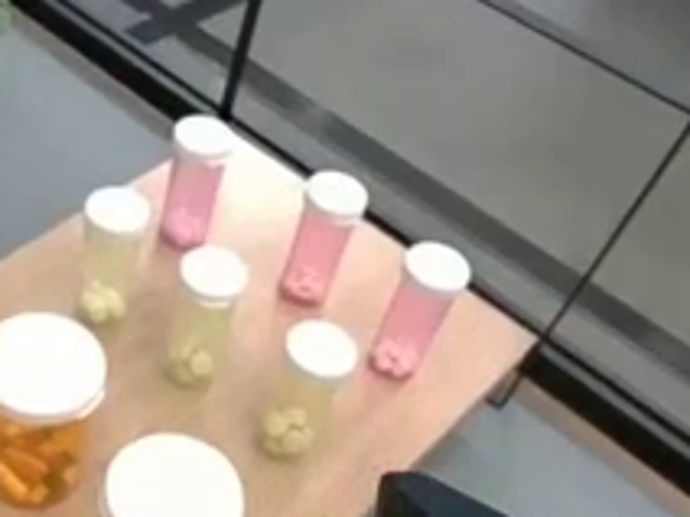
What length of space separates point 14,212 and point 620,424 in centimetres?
32.0

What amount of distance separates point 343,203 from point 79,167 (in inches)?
7.50

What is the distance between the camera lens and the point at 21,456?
0.361 m

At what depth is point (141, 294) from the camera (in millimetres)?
470

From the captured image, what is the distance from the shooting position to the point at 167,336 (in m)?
0.460

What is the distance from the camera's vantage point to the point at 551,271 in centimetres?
198.2

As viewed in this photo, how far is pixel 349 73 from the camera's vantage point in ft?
7.539

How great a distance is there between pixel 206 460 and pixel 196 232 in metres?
0.173

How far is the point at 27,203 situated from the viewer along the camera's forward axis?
558 mm

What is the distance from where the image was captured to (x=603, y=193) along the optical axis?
2.176 meters

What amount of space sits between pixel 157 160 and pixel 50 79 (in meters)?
0.096

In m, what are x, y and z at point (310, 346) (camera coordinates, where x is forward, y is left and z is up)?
(0.418, 0.014, -0.034)

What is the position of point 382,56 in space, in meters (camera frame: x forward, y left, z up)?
(2.360, -0.064, 0.422)

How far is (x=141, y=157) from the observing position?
60.9 cm

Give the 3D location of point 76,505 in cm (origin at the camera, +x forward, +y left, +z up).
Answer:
(38.8, 10.1, -9.4)

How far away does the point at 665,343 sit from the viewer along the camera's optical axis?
1.916m

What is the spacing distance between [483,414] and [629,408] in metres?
0.067
